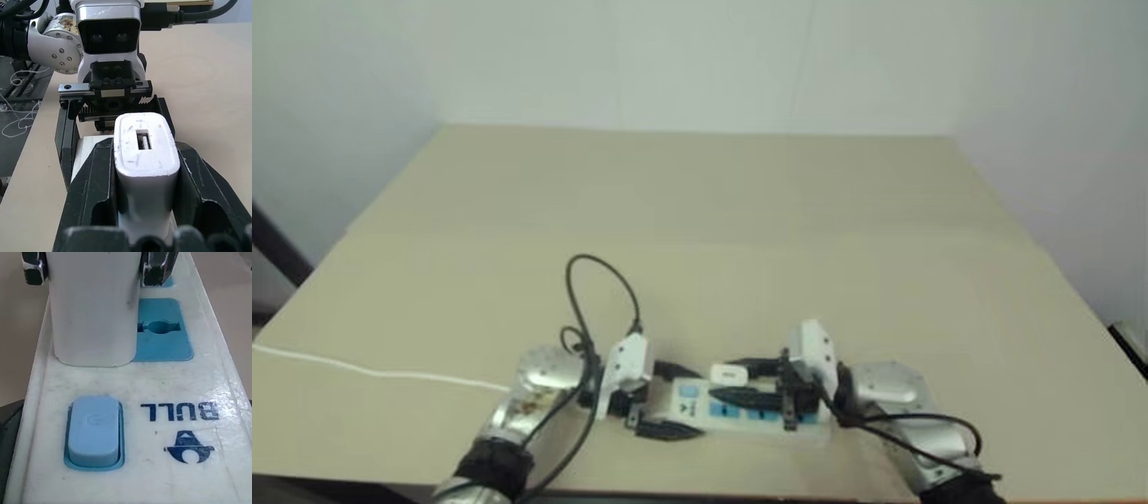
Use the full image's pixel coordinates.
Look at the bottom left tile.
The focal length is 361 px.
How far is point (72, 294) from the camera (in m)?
0.08
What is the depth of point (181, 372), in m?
0.10
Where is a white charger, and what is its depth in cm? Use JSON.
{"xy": [95, 267], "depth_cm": 7.4}
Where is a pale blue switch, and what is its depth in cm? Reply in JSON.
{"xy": [95, 432], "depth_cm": 7.8}
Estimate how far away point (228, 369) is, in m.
0.10
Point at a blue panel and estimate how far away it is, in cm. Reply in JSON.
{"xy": [162, 330], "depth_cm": 11.5}
